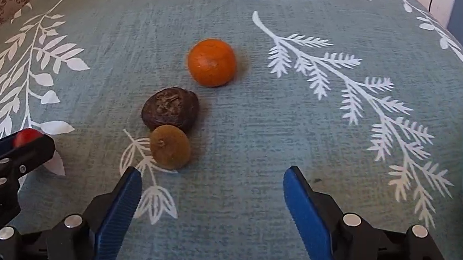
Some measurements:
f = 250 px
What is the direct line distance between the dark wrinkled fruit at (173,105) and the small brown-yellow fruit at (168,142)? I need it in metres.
0.030 metres
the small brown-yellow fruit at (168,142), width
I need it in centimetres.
2.4 centimetres
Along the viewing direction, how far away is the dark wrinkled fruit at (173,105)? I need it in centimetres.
16.7 centimetres
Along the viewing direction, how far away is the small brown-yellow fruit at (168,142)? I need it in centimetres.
14.7 centimetres
